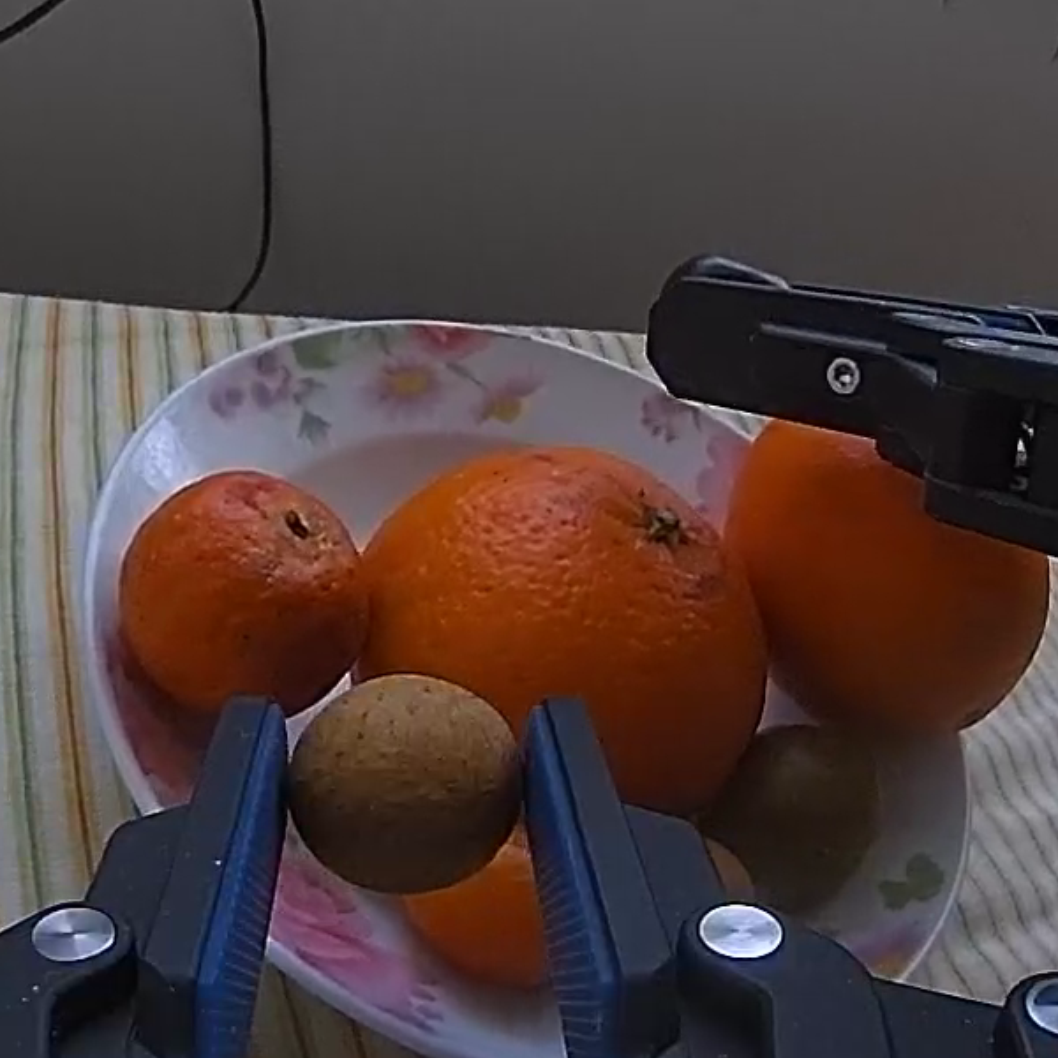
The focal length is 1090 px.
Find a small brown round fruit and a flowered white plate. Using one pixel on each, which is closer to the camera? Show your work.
Small brown round fruit: pixel (402, 776), depth: about 10.0 cm
Flowered white plate: pixel (362, 418), depth: about 23.4 cm
Comparison: 10.0 < 23.4
Answer: small brown round fruit
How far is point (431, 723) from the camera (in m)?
0.10
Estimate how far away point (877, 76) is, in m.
0.50
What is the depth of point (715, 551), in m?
0.17
